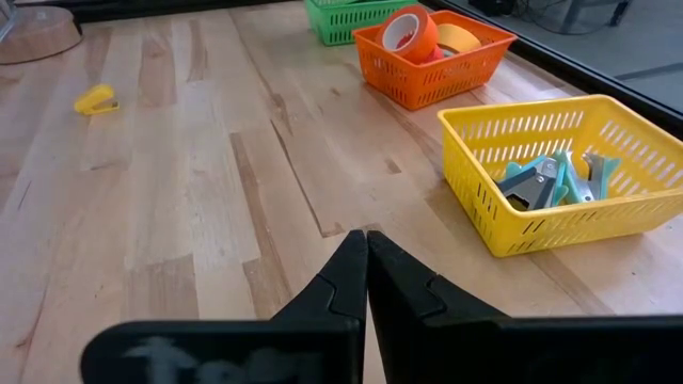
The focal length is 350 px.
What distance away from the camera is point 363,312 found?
6.2 centimetres

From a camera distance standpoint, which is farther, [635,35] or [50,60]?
[635,35]

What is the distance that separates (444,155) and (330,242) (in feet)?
0.379

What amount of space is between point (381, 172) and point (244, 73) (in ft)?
0.811

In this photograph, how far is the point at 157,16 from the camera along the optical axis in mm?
593

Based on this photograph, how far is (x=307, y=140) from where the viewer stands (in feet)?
1.096

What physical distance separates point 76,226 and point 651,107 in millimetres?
536

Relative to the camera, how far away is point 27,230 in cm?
25.0

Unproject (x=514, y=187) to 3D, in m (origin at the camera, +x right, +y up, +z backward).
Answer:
(0.124, 0.002, -0.246)

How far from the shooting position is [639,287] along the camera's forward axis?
0.719ft

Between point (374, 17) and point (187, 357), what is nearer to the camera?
point (187, 357)

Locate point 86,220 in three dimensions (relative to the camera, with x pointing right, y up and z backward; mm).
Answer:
(-189, -22, -258)

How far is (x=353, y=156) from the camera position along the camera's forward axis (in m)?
0.316

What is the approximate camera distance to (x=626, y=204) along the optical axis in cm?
20.3

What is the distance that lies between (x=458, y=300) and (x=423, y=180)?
0.236 m

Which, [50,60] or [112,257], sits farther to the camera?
[50,60]

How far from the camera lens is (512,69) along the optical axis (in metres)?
0.451
